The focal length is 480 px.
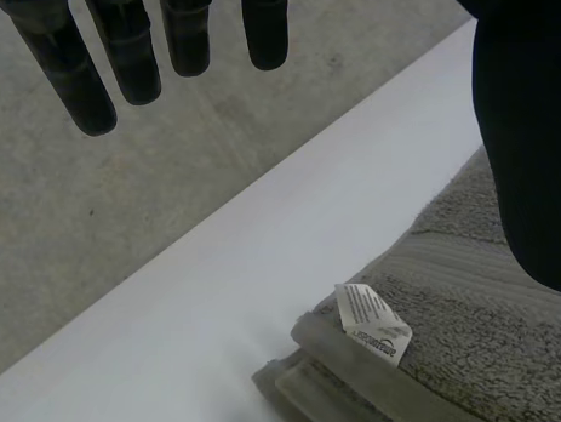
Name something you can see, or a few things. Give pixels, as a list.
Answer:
- label [372, 321]
- towel [542, 360]

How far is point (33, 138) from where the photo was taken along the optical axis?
59.1cm

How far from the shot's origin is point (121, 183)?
64.0cm

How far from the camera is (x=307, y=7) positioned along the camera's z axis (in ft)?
2.346

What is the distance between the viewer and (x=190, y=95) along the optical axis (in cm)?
66.2

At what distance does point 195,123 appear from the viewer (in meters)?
0.670

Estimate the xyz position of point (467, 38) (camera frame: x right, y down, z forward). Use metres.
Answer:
(0.283, -0.262, 0.732)

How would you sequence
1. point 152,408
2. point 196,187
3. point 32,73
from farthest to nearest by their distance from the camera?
point 196,187, point 32,73, point 152,408

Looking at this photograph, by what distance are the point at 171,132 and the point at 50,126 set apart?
0.152 m

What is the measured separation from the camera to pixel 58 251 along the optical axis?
2.027ft

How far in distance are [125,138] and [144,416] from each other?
408 millimetres

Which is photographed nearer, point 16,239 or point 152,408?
point 152,408

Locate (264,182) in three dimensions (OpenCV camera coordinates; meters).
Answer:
(-0.022, -0.040, 0.676)

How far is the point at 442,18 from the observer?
0.813m

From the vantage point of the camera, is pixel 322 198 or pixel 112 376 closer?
pixel 112 376

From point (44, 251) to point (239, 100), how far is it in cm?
33.6

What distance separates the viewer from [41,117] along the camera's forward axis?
59.2 cm

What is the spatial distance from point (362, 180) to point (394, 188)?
0.061m
